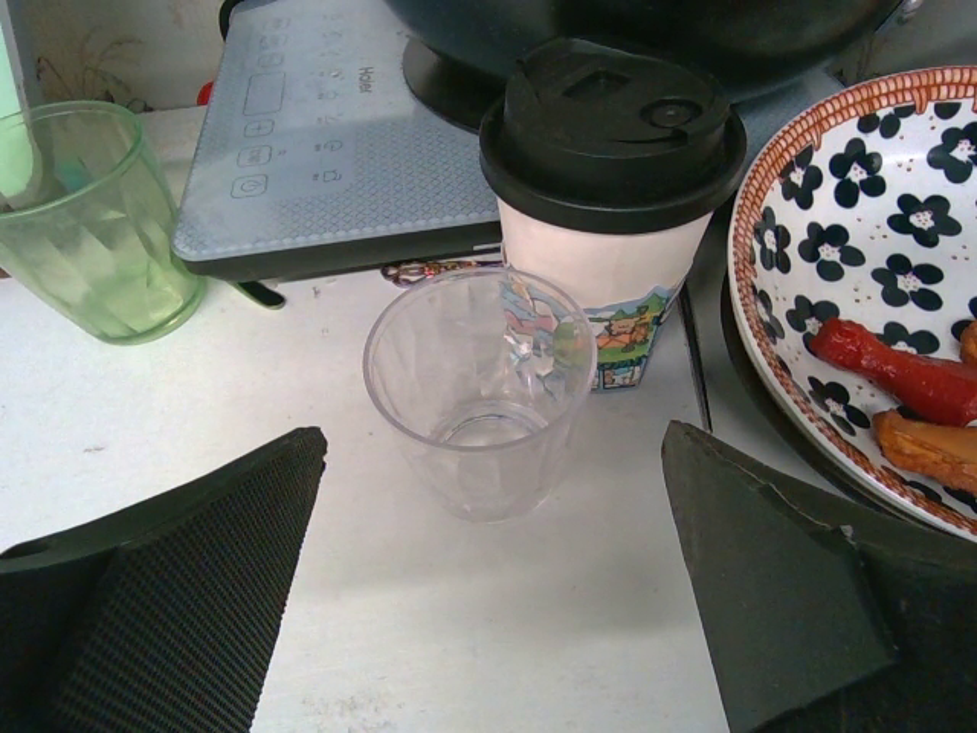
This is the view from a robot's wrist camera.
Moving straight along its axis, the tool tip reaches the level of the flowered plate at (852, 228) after 129 mm.
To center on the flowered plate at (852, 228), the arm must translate right.
